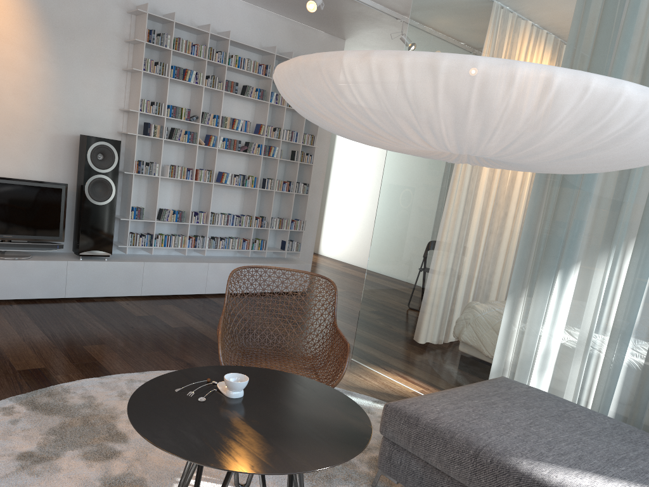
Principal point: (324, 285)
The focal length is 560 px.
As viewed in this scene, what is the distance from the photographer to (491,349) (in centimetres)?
332

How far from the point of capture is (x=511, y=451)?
2063 mm

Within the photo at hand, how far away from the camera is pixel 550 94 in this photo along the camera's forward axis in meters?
1.36

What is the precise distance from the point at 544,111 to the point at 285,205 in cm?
481

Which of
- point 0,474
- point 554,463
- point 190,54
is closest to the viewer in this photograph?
point 554,463

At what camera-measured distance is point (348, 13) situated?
518 centimetres

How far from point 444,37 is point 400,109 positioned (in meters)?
2.33

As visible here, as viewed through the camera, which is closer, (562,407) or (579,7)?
(562,407)

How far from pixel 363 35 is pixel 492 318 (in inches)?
152

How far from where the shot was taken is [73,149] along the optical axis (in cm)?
465

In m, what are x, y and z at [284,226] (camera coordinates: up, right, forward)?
(0.64, -0.43, 6.02)

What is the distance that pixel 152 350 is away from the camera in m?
3.74

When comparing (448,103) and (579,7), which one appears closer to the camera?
(448,103)

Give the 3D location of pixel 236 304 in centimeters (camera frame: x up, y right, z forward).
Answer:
(-11, -53, 337)

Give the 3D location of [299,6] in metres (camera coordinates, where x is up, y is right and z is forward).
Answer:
(2.58, -0.23, 5.18)

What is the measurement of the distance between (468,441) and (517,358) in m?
1.21

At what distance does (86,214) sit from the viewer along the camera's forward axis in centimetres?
453

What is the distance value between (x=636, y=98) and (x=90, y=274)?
14.0ft

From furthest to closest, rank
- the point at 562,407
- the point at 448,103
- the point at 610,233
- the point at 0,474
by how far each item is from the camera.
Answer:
the point at 610,233
the point at 562,407
the point at 0,474
the point at 448,103

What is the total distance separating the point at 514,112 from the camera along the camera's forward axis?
4.66 ft

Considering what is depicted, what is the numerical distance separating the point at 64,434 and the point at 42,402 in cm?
35

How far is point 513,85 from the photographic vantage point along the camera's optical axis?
4.45ft

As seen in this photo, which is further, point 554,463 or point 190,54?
point 190,54
